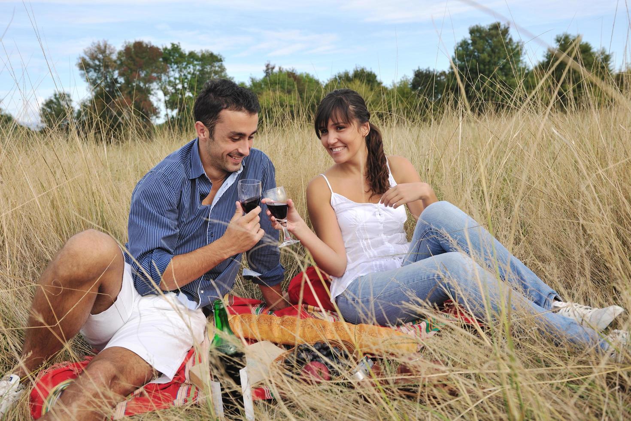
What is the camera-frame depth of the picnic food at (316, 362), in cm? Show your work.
Opposite edges: (282, 365), (350, 358)
Physical size parallel to the image plane ≈ 30.4 cm
Apparent size = √((350 - 282)² + (365 - 358)²) = 68 px
Focal length ≈ 460 px
Distance = focal length × physical size / apparent size = 460 × 30.4 / 68 = 205.6 cm
